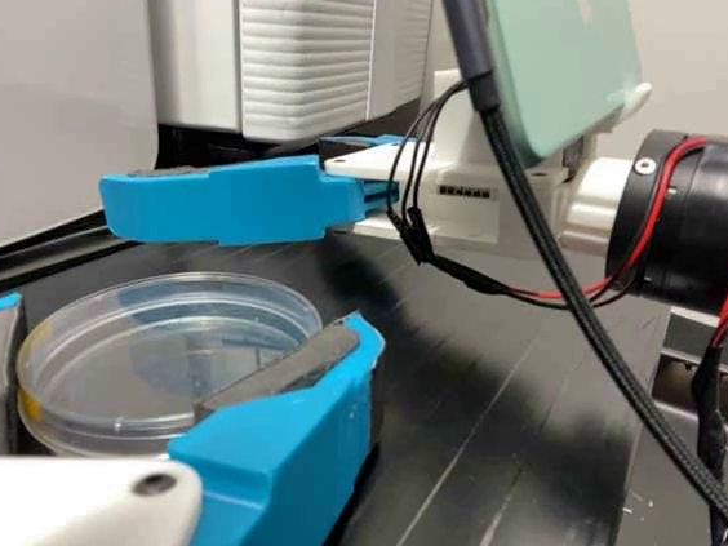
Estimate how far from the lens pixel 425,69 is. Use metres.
roughly 0.56 m
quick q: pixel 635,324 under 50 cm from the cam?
yes
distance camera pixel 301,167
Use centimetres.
roughly 21 cm
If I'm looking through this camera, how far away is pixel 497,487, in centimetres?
roughly 16 cm
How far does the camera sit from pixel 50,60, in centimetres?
roughly 27 cm
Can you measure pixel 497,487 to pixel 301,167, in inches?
roughly 5 in
